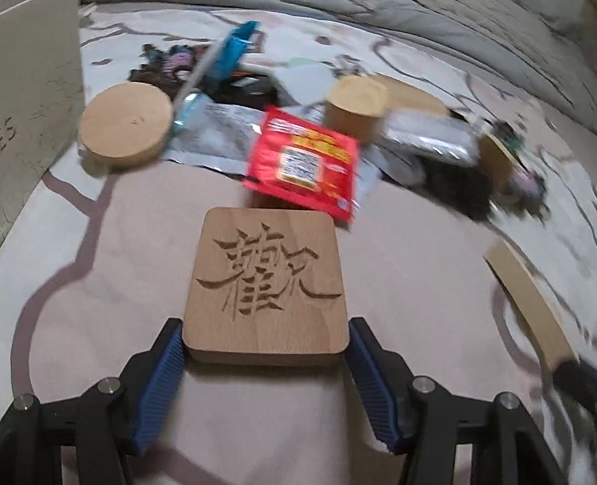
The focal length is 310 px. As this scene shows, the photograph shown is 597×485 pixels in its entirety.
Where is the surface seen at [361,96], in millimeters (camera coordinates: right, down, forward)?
(49, -108, 210)

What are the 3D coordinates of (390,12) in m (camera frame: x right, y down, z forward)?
(0.252, -0.576, 0.605)

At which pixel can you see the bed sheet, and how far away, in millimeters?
[145,212], 156 millimeters

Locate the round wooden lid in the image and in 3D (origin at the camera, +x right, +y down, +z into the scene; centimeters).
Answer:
(125,128), at (-11.1, -7.6, 17.0)

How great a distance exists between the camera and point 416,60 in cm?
40.2

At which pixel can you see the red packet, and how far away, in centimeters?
(303,162), 17.4 centimeters

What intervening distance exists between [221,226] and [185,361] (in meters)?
0.063

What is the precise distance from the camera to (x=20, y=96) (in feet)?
0.340

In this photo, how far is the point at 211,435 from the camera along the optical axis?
9.6 centimetres

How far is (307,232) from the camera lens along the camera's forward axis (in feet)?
0.472

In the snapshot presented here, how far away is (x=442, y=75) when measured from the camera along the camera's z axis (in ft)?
1.333

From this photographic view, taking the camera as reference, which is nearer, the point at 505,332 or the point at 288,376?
the point at 288,376

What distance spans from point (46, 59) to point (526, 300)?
333 mm

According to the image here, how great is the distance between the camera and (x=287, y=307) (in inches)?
4.60

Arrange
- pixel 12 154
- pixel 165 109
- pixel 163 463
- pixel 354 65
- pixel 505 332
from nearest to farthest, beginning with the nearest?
pixel 163 463
pixel 12 154
pixel 505 332
pixel 165 109
pixel 354 65

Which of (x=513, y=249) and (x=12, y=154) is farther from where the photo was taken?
(x=513, y=249)

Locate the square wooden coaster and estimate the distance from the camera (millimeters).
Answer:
(266,285), 123 millimeters

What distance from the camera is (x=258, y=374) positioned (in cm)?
11.5

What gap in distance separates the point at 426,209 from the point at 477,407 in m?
0.154

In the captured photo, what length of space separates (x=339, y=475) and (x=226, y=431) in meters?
0.047

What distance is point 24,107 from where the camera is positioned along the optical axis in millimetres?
110
